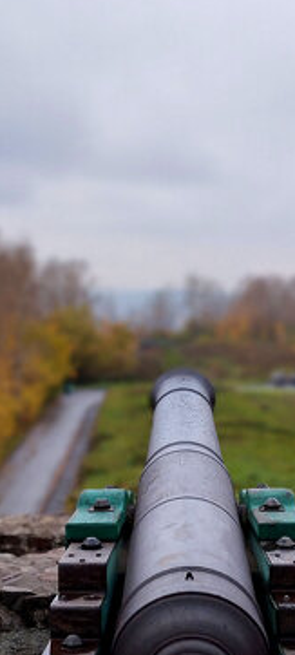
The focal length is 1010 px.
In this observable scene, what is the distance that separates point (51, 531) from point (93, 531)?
4.25m

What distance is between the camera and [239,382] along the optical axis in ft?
182

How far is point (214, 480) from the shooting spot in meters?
4.38

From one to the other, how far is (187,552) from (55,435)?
30.7 metres

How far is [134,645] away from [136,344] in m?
64.3

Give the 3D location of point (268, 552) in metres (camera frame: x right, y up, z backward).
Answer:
(0.51, -0.96, -4.24)

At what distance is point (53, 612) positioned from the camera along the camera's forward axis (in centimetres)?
381

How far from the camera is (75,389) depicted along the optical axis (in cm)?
5308

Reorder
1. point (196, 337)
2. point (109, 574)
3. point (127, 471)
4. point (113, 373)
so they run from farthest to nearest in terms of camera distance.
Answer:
point (196, 337), point (113, 373), point (127, 471), point (109, 574)

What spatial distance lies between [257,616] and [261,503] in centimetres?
144

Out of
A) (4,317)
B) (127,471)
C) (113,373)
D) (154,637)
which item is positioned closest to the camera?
(154,637)

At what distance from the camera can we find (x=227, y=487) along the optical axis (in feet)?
14.6

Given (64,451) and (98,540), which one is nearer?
(98,540)

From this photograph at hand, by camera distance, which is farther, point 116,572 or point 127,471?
point 127,471

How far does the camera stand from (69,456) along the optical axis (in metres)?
28.2

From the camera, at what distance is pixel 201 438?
190 inches

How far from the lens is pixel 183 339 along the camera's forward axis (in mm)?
76887

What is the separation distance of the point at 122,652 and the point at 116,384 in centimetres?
5155

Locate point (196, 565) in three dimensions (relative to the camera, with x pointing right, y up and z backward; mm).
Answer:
(169, -822, -3462)

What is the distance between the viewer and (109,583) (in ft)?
13.4

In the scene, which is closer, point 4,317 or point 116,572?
point 116,572

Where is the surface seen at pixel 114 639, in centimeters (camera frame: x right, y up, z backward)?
(-11, -109, -351)

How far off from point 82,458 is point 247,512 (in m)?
22.5
